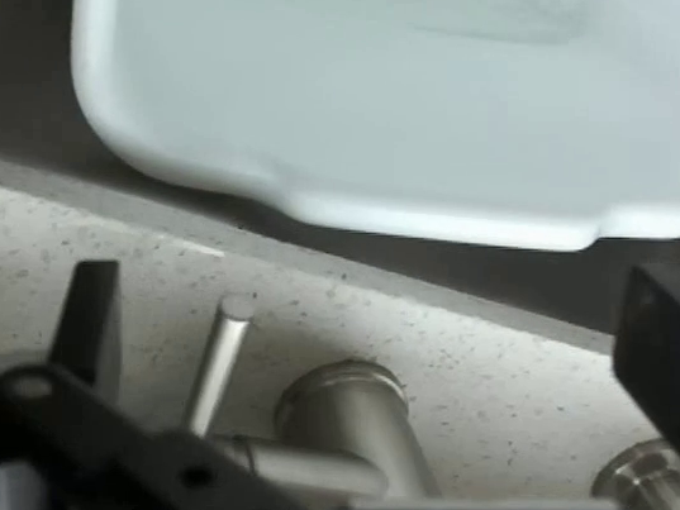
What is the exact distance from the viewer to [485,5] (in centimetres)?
51.8

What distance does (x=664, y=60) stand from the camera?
0.471 metres

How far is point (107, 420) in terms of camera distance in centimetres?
10.4

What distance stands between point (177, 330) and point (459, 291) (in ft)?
0.380

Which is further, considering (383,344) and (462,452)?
(462,452)

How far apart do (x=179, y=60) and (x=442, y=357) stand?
0.522 feet

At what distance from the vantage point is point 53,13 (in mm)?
428

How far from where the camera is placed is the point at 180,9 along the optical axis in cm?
41.4

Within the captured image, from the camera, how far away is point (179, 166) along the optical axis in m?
0.338

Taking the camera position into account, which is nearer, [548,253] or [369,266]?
[369,266]

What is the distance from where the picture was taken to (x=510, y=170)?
40.1 cm

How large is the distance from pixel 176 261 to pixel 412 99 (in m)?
0.158

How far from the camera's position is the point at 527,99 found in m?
0.462

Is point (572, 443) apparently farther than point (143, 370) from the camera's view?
Yes

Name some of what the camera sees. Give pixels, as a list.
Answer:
- lever (219, 363)

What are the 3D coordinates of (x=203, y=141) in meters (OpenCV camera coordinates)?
(-0.051, -0.042, 0.340)

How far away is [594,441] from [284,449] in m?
0.172

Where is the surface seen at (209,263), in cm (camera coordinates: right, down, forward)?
(-4.6, 0.3, 32.3)
